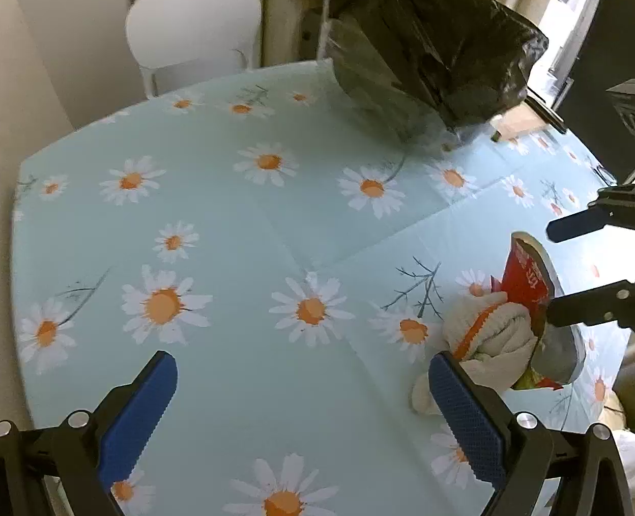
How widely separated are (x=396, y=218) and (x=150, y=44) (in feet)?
2.83

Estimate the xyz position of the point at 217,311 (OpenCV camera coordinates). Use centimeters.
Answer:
(-6.8, 3.6, 20.3)

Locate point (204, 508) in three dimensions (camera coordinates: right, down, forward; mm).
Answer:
(-66, 151, 135)

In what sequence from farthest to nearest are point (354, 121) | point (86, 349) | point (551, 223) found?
point (354, 121), point (551, 223), point (86, 349)

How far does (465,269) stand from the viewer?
253 mm

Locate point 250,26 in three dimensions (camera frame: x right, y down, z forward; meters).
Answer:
(-0.197, -0.726, 0.769)

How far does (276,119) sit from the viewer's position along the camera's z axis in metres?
0.32

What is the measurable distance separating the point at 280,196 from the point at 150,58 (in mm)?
803

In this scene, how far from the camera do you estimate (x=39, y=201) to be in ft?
0.73

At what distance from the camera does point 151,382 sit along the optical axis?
8.5 centimetres

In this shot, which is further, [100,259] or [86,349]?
[100,259]

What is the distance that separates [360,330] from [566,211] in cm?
36.6

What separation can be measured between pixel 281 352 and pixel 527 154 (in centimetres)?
45.6

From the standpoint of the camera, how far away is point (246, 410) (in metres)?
0.17

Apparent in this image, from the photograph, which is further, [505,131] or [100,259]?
[505,131]

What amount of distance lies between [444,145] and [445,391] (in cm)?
27.2

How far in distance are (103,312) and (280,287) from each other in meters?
0.13

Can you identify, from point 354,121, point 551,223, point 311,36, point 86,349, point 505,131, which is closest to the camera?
point 86,349

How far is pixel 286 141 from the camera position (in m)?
0.30

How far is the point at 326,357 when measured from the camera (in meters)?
0.20

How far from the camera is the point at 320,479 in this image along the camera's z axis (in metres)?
0.16

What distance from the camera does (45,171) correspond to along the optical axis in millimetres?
244

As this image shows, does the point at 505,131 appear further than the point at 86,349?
Yes
